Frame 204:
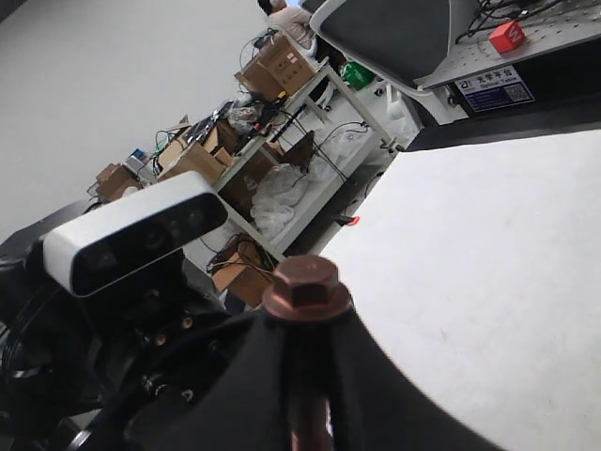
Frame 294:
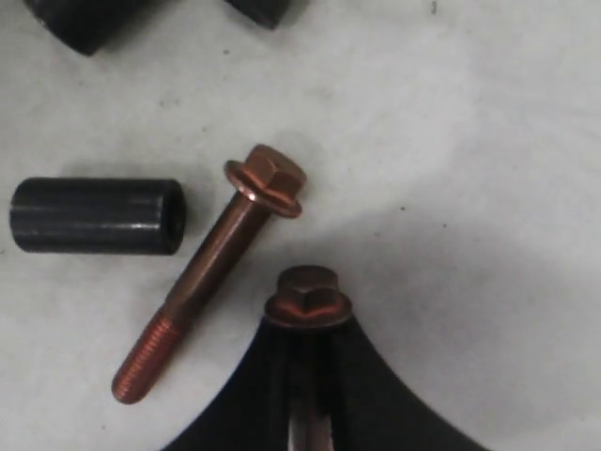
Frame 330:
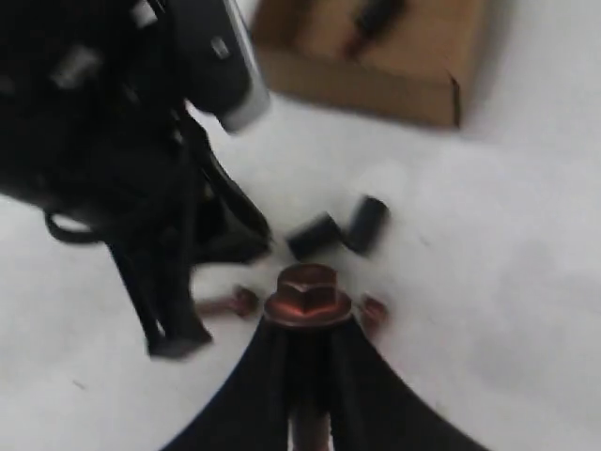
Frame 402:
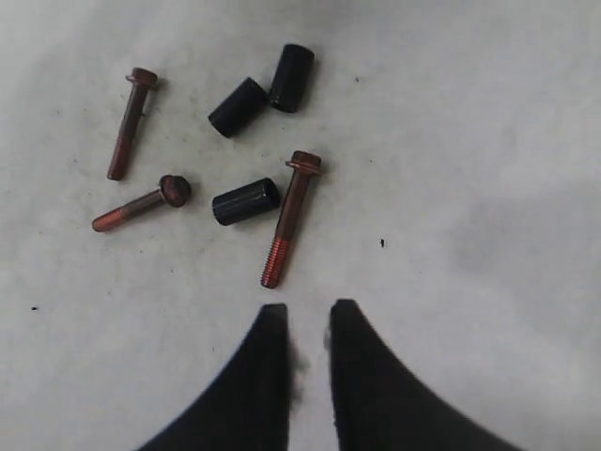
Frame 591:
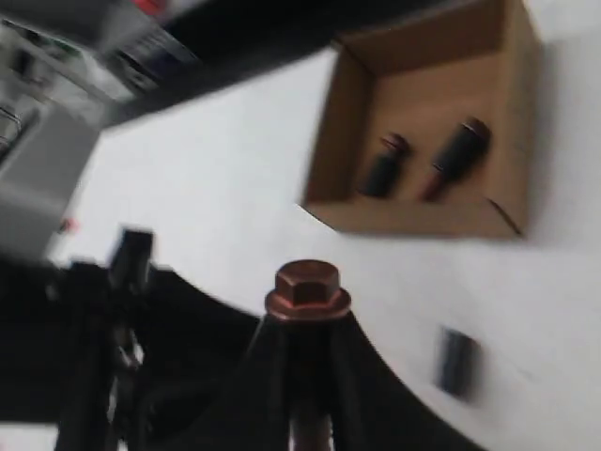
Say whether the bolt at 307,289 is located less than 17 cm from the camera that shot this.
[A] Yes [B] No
[A]
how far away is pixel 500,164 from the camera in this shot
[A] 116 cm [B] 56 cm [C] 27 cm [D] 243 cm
[C]
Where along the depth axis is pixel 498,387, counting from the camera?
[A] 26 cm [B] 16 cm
[A]
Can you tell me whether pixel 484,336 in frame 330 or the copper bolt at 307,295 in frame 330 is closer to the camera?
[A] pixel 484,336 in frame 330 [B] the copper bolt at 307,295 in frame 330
[B]
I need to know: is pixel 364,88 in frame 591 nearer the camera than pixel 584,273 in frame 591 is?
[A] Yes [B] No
[B]
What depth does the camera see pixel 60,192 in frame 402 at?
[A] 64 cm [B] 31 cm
[B]
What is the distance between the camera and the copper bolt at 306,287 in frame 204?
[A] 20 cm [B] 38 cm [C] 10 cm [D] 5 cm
[C]
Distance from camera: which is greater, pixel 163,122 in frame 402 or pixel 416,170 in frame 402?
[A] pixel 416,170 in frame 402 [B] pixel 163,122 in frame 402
[B]
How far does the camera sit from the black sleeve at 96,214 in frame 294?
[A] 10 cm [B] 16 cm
[A]
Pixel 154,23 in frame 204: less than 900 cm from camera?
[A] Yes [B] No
[A]
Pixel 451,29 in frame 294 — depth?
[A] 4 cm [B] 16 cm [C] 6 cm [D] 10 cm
[D]
